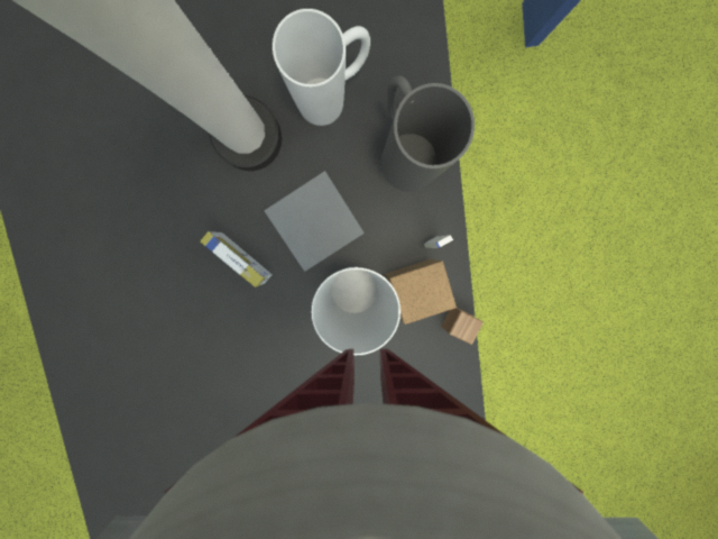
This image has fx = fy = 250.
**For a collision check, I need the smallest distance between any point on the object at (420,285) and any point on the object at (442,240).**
1.8 centimetres

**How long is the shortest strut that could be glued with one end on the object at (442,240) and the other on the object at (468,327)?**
9.5 centimetres

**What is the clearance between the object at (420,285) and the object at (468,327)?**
1.7 centimetres

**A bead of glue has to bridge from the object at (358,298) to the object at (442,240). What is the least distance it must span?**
8.2 centimetres

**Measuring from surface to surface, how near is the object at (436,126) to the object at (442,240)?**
7.1 centimetres

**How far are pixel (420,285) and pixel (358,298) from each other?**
9.4 centimetres

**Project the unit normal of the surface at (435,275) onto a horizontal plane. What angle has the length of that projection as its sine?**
0°

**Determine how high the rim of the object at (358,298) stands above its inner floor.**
12.1 centimetres

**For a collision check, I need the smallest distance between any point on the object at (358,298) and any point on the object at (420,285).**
1.1 centimetres

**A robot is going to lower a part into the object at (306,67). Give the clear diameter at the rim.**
6.8 centimetres

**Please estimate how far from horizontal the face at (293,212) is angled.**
0°

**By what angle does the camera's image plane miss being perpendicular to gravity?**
6°

